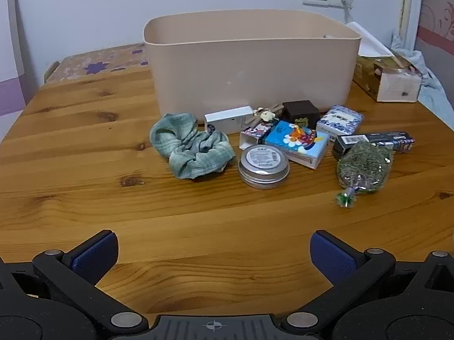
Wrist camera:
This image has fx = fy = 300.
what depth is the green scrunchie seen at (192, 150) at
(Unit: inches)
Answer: 13.0 in
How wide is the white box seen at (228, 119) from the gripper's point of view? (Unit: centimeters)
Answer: 3.1 cm
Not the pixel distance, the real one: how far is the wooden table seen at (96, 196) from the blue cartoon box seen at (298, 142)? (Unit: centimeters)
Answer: 22.7 cm
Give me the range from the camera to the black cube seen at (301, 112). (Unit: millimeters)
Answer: 357 mm
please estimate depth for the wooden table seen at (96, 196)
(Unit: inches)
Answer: 11.8 in
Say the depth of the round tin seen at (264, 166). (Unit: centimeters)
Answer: 29.5 cm
